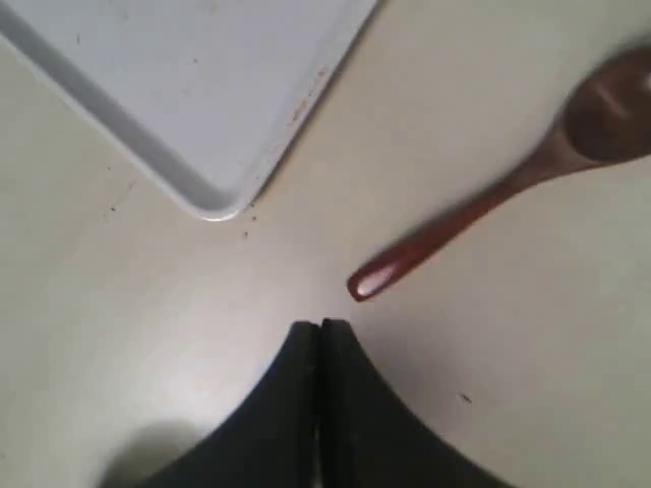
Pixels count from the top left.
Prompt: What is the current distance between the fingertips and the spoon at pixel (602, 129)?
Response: 16.7 centimeters

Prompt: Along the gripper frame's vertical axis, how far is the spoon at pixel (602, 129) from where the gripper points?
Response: up 3.4 centimeters

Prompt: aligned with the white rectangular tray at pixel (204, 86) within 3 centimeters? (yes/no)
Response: no

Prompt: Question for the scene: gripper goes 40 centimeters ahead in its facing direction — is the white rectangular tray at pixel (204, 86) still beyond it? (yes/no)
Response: no

